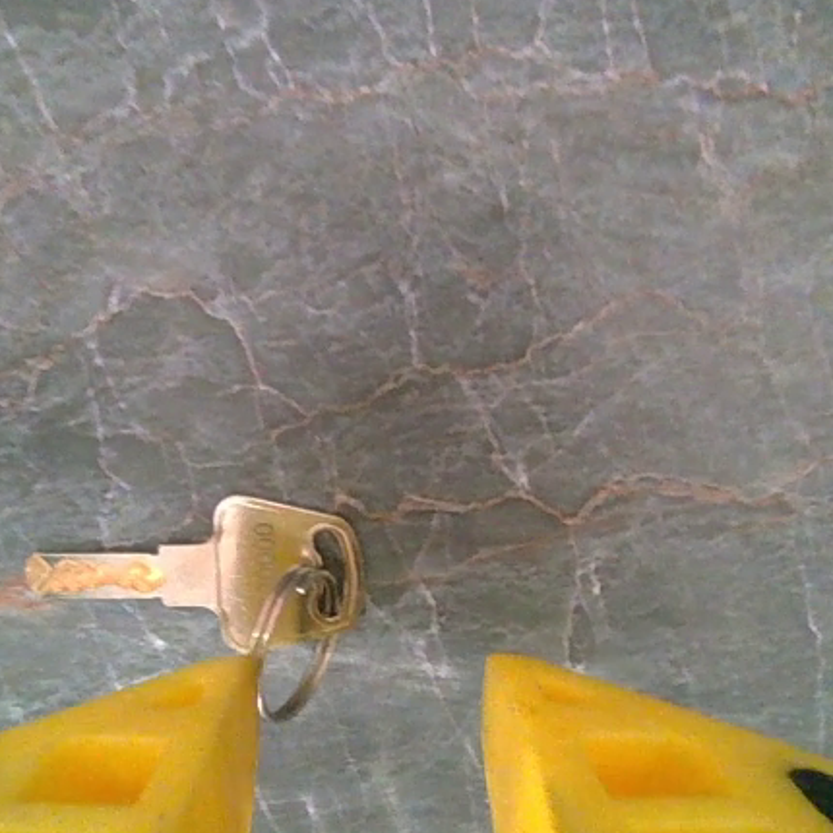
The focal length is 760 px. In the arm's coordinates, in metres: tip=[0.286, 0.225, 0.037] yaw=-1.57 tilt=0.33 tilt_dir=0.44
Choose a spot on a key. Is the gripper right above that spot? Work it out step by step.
Key: pixel (225, 576)
Going straight down, the gripper lands at: (390, 618)
Gap right in the image ≈ -0.025 m
Gap up in the image ≈ 0.007 m
Image right, in the arm's axes = (cos(yaw), sin(yaw)) = (cos(-1.57), sin(-1.57)) = (0.001, -1.000)
Image up, in the arm's axes = (-sin(yaw), cos(yaw)) = (1.000, 0.001)
Move = gap right × image right + gap up × image up = -0.025 × (0.001, -1.000) + 0.007 × (1.000, 0.001) = (0.007, 0.025) m
New position = tip + move = (0.286, 0.225) + (0.007, 0.025) = (0.293, 0.250) m
Distance to move = √(0.007² + 0.025²) = 0.026 m
Lined up (within 0.02 m)? 0.026 ≥ 0.02, so no
